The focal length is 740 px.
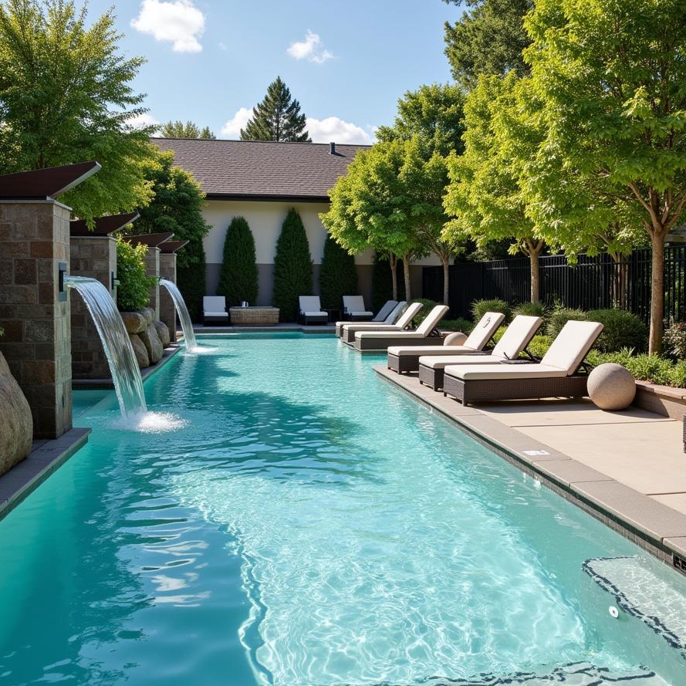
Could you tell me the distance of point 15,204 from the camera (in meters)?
7.19

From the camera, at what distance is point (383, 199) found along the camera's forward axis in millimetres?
22509

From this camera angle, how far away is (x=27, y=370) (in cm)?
727

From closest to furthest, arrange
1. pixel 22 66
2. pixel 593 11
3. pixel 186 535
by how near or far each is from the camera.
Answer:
pixel 186 535 → pixel 593 11 → pixel 22 66

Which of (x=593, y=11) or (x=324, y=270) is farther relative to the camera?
(x=324, y=270)

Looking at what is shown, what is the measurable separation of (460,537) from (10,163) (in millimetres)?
13471

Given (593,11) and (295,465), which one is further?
(593,11)

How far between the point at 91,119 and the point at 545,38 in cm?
990

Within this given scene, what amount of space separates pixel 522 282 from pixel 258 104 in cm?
5639

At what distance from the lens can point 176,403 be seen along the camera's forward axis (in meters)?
10.3

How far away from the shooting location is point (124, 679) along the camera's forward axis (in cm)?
319

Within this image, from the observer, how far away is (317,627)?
12.1 ft

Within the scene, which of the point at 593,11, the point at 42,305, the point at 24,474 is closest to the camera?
the point at 24,474

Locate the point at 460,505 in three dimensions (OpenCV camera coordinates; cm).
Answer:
(89, 124, 565)

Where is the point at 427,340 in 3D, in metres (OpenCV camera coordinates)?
(1.85, -0.05, 16.32)

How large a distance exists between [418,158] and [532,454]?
16977mm

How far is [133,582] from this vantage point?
4.22 meters

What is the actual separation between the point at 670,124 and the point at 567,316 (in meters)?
4.91

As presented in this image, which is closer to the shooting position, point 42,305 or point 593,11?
point 42,305

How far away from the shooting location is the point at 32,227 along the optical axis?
724 cm

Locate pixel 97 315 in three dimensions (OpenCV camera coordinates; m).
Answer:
(-3.10, -0.35, 9.28)

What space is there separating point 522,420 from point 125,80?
39.4ft

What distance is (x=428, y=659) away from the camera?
3395 mm
